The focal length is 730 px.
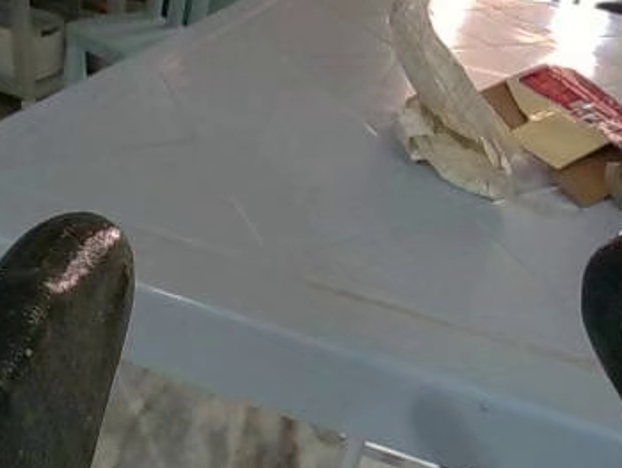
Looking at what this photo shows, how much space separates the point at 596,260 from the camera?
10.0 centimetres

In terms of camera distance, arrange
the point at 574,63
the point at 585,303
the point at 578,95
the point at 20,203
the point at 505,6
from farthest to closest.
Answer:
1. the point at 505,6
2. the point at 574,63
3. the point at 578,95
4. the point at 20,203
5. the point at 585,303

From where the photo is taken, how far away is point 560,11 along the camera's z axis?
0.875 meters

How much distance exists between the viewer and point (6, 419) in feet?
0.216

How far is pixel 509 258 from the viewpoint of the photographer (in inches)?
13.78

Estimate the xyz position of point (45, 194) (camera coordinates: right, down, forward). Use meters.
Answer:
(-0.126, -0.019, 0.340)

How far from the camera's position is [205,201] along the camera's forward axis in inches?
13.99

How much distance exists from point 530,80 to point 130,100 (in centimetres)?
26.5

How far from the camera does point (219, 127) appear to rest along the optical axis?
1.434ft

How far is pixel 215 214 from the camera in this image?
34.7 centimetres

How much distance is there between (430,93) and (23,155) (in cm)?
22.4

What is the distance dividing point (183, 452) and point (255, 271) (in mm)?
901

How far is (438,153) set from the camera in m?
0.400

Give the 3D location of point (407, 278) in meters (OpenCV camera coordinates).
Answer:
(0.043, 0.020, 0.324)

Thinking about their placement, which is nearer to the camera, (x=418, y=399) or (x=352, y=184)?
(x=418, y=399)

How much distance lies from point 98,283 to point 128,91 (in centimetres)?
39.8

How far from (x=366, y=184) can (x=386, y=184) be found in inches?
0.47

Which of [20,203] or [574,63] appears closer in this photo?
[20,203]

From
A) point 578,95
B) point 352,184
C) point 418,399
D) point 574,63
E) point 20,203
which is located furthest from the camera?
point 574,63

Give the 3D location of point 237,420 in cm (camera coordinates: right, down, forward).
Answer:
(-12.2, 30.3, 119.4)

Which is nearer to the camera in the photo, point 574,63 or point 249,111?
point 249,111

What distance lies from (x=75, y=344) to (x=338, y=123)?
0.400 metres

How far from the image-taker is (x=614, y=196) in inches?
16.03
